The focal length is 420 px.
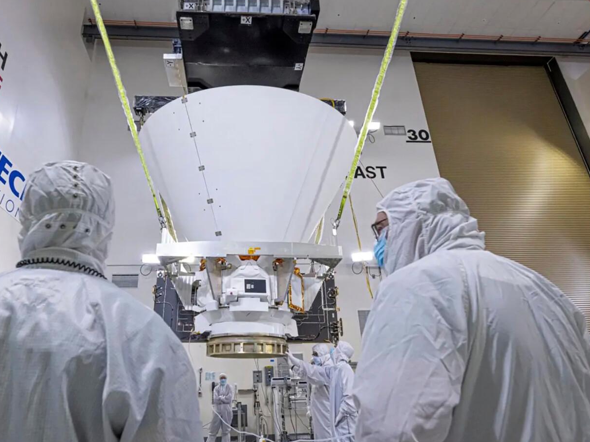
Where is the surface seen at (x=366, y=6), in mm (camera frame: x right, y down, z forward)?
(1132, -3535, 7021)

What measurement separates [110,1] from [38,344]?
23.7 ft

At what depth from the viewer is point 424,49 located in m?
7.82

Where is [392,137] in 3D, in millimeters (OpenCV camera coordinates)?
(1588, -1398, 7180)

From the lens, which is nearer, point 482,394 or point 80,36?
point 482,394

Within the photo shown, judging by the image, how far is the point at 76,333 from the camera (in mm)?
763

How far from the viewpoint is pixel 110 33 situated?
6.86 meters

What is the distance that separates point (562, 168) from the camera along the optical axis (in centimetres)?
783

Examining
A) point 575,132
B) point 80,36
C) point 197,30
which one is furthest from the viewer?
point 575,132

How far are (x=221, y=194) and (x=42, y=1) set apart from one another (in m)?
4.45

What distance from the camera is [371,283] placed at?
616 cm

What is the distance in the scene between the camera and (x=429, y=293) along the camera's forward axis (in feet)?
3.20

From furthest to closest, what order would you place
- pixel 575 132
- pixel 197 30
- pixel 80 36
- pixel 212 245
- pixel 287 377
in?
pixel 575 132 → pixel 80 36 → pixel 287 377 → pixel 197 30 → pixel 212 245

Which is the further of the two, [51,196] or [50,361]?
[51,196]

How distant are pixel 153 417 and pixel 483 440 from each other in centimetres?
69

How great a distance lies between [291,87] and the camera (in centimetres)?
328

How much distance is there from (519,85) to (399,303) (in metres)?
8.87

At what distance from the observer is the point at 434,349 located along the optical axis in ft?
2.95

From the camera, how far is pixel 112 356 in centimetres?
76

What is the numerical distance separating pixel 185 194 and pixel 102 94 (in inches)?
199

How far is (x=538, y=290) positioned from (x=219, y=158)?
1.91 meters

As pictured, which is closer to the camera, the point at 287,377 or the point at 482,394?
the point at 482,394

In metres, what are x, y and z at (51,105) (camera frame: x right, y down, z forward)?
(-3.17, -1.50, 5.16)
